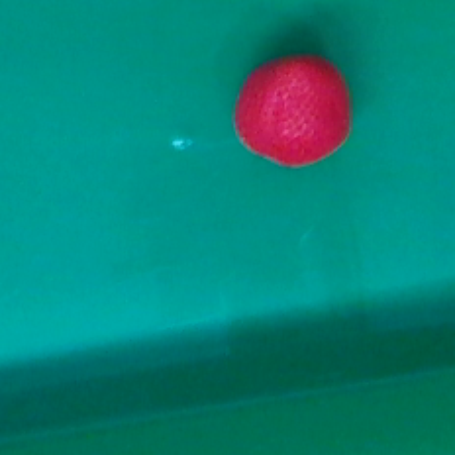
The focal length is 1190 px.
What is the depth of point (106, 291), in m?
0.570
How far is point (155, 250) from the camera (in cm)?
56.7
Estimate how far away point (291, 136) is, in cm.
51.7
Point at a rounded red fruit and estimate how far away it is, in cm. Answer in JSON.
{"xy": [295, 99], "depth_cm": 51.3}
